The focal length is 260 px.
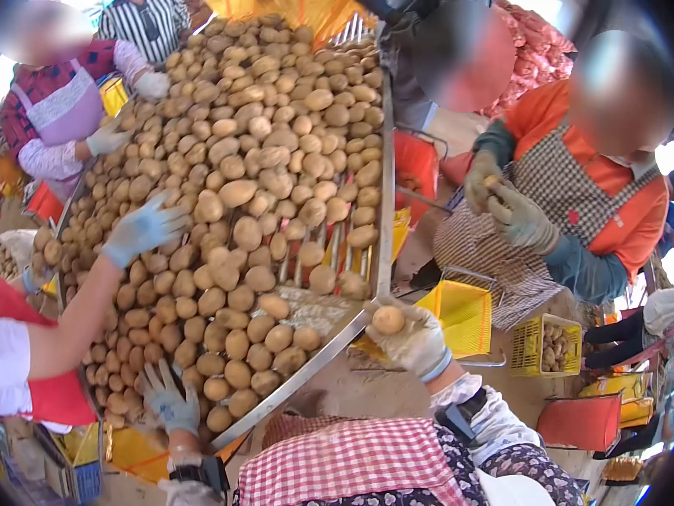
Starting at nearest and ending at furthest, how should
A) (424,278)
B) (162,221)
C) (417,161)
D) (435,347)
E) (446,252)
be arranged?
1. (435,347)
2. (162,221)
3. (446,252)
4. (417,161)
5. (424,278)

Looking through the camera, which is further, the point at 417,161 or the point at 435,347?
the point at 417,161

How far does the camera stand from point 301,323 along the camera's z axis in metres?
0.50

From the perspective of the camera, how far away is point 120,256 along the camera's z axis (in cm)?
35.5

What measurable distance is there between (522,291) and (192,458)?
845 mm

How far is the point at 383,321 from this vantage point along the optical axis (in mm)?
381

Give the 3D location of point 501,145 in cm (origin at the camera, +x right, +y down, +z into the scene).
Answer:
(36.8, -24.0, 45.4)

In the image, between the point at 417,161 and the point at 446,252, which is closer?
the point at 446,252

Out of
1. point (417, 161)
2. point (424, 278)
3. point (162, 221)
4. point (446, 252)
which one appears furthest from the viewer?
point (424, 278)

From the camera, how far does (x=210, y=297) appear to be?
46.2 centimetres

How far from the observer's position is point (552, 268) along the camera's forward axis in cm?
35.3

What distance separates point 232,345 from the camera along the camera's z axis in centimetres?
43.8

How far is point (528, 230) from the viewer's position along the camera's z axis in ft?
1.08

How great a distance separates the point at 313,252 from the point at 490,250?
1.563 feet

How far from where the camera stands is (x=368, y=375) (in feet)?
3.75

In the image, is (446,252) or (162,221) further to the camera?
(446,252)

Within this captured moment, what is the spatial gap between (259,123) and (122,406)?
0.75 m

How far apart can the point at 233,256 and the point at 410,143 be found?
803 mm

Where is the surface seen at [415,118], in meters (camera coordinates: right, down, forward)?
(0.309, -0.520, 0.874)

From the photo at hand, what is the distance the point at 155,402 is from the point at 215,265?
31.6 cm

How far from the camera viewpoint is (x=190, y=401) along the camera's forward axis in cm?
37.3

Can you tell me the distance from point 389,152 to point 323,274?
358mm

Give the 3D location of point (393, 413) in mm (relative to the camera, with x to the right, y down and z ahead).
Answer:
(291, 790, 1080)
